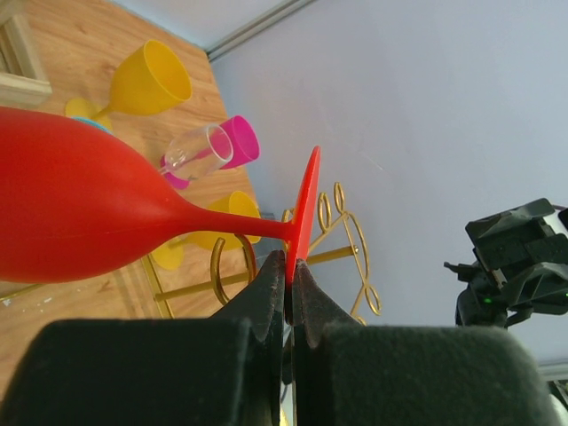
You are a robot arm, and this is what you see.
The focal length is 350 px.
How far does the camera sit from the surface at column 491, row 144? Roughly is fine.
It's roughly 30 inches from the lens.

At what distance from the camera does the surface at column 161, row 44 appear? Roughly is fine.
18 inches.

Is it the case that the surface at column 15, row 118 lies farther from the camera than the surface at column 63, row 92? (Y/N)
N

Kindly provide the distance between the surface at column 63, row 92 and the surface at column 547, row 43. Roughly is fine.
It comes to 35 inches.

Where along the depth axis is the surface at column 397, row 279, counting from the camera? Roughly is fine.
The depth is 34 inches.

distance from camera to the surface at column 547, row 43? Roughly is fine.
Maybe 28 inches.

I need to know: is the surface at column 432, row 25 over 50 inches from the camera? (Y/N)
N

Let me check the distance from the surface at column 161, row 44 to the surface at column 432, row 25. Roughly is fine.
Just about 24 inches.

